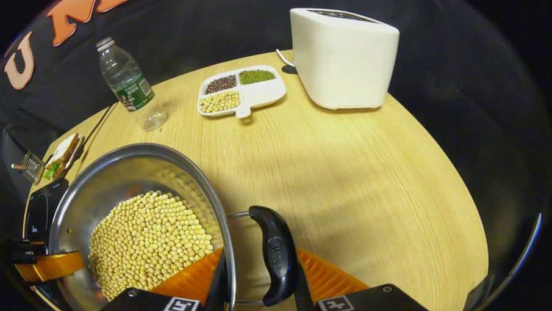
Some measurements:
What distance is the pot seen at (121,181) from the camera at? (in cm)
About 19.5 centimeters from the camera.
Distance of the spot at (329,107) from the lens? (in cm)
About 27.6 centimeters from the camera.
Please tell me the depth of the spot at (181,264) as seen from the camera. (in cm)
Close to 15.5 centimeters.
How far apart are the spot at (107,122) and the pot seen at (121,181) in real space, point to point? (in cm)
My estimate is 33.7 centimeters.
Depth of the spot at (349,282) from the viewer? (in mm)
I'd estimate 80 millimeters.
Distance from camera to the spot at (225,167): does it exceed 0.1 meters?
yes
